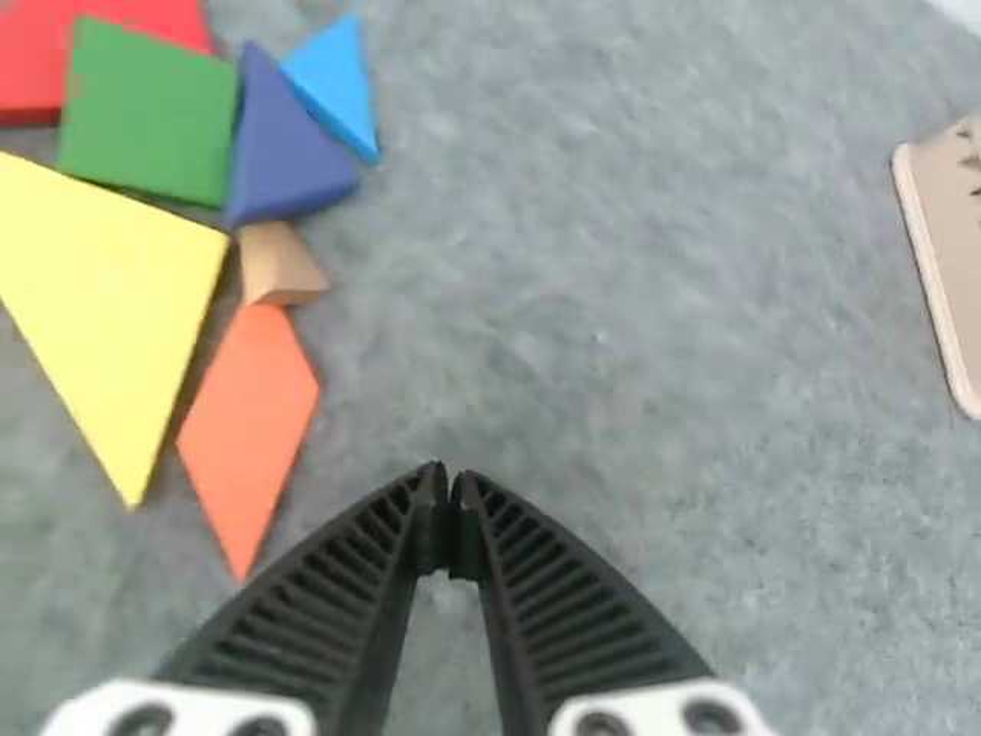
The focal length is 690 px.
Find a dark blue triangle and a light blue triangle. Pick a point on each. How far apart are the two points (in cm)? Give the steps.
Dark blue triangle: pixel (285, 154), depth ≈ 18.3 cm
Light blue triangle: pixel (337, 86), depth ≈ 19.7 cm
Offset across the image ≈ 2.6 cm
Depth offset = 19.7 − 18.3 = 1.4 cm
Distance = √(offset across the image² + depth offset²) = √(2.6² + 1.4²) = 3.0 cm
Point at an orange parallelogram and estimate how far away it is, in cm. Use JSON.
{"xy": [246, 422], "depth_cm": 16.4}
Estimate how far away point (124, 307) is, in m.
0.157
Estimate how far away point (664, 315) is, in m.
0.248
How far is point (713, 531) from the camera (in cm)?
23.5
